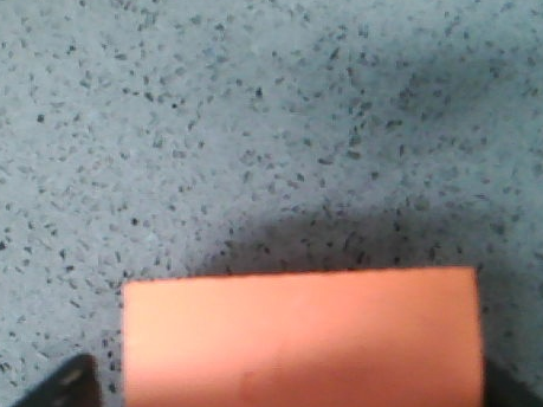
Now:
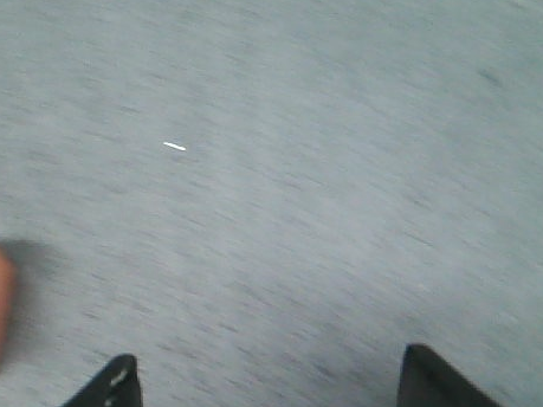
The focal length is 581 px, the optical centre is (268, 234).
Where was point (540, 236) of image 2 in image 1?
[410, 44]
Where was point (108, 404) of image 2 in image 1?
on the gripper
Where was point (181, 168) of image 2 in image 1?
out of view
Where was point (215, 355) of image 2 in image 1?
out of view
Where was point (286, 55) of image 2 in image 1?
out of view
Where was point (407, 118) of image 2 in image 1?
out of view
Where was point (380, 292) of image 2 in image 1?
[64, 229]
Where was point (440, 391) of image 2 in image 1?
on the gripper
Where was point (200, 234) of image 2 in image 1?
out of view
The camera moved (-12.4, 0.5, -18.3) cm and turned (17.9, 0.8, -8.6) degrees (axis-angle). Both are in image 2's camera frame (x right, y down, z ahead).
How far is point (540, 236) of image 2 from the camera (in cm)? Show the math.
In image 1: (410, 44)
Lens distortion: small
Without the rotation = (410, 44) rotated by (-17.9, -0.8, 8.6) degrees = (408, 253)
Shift in x = 408 - 540 = -132 px
Pixels from centre = 408 - 268 = 140 px
Depth = (focal length × move right - pixels from centre × move ahead) / shift = (581 × (-12.4) - 140 × (-18.3)) / (-132) = (-7204.4 - (-2562)) / (-132) = -4642.4 / (-132) = 35.2 cm
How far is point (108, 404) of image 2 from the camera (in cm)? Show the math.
In image 1: it moves with the camera, so can't triangulate
Estimated depth ≈ 9.1 cm
